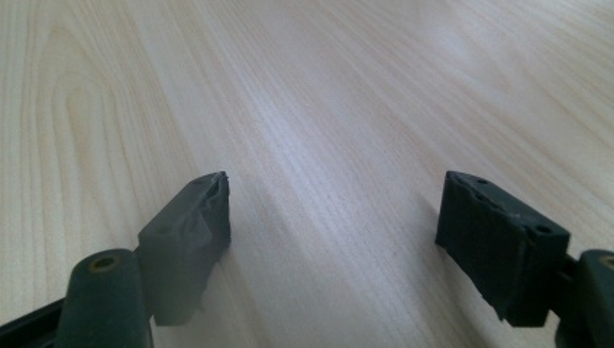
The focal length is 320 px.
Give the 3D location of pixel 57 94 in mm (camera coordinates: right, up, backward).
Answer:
(-112, 35, -140)

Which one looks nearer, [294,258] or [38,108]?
[294,258]

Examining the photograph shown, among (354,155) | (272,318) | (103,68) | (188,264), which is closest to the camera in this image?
(188,264)

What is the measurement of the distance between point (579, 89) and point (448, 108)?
61mm

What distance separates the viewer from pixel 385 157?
0.122m

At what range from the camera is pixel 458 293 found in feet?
0.317

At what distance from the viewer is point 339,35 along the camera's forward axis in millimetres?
158

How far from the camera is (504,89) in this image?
13.9 cm

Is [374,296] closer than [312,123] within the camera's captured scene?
Yes

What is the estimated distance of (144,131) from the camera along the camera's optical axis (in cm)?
13.0

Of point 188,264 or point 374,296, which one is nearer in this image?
point 188,264

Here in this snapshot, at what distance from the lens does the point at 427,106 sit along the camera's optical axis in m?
0.134

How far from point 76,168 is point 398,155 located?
0.411 ft

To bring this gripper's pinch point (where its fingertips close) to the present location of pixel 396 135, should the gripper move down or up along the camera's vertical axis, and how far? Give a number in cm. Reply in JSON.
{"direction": "up", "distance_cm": 2.2}

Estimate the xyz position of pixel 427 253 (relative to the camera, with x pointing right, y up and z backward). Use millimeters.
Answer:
(40, -26, -103)

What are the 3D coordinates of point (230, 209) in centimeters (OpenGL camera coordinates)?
(-2.7, -1.3, -11.2)

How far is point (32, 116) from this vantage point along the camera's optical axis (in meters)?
0.134

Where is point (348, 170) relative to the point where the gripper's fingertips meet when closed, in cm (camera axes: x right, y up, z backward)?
(0.7, 0.8, -0.7)

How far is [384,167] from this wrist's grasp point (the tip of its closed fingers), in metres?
0.024

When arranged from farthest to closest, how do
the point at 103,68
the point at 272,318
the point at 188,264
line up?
the point at 103,68, the point at 272,318, the point at 188,264

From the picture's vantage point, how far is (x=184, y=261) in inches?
2.51

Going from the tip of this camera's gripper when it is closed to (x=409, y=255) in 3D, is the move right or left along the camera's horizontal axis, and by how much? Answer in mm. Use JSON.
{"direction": "right", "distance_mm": 25}

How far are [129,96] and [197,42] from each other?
43mm

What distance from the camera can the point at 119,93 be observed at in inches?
5.54

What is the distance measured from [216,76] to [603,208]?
0.160 m

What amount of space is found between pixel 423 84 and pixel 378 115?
1.11 inches

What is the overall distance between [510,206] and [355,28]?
0.126 meters
